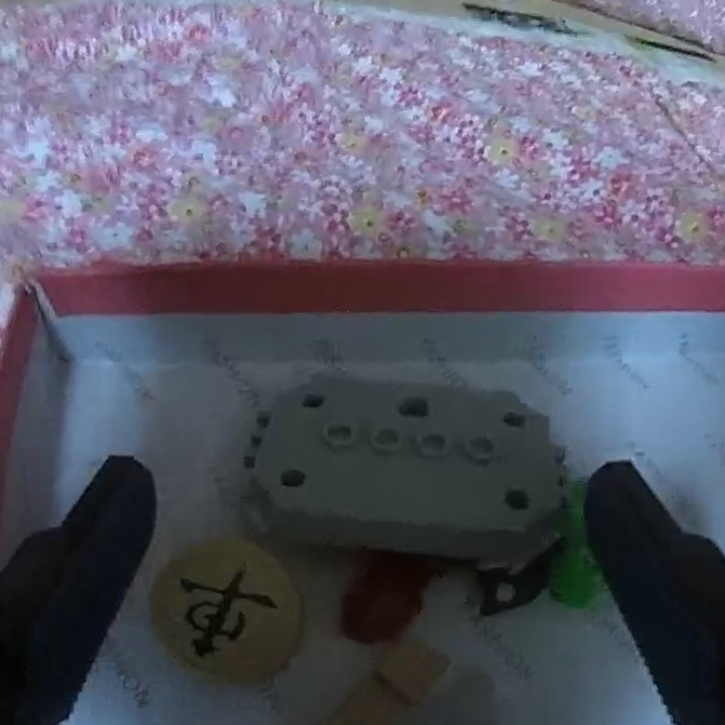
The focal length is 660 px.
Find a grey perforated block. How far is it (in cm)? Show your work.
Position in the image: (438, 470)
Edges: (250, 451), (565, 484)
Span in the image = √((565 − 250)² + (484 − 451)²) = 317 px
Actual span ≈ 6.6 cm
Distance from the camera = focal length × actual span / span in the image = 660 × 6.6 / 317 = 13.7 cm
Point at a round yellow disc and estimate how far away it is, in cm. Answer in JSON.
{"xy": [228, 612], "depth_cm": 11.3}
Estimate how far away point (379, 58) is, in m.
0.33
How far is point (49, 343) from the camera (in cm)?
14.1
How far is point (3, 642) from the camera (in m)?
0.06
